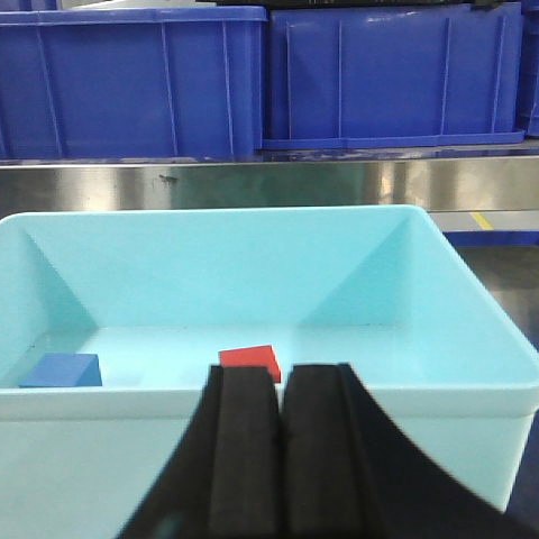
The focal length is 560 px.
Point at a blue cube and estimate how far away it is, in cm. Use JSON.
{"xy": [57, 370], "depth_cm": 33.9}
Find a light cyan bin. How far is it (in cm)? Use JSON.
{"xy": [364, 286], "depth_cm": 41.5}
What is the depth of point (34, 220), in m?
0.407
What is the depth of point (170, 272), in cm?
41.8
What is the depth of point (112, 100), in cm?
61.9
